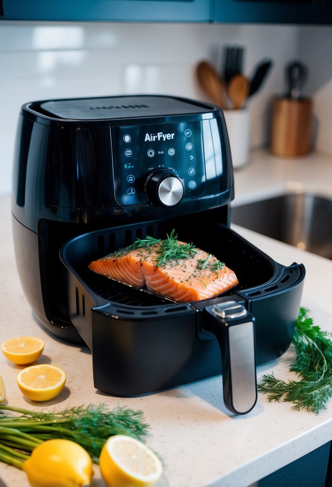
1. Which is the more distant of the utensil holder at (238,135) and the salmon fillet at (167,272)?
the utensil holder
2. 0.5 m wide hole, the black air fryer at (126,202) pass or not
yes
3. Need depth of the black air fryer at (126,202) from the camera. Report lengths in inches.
Somewhere near 40 in.
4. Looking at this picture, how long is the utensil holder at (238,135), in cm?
around 13 cm
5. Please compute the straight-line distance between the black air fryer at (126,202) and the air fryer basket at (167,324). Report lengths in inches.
Close to 7 in.
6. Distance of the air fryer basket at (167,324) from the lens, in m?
Depth: 0.91 m.
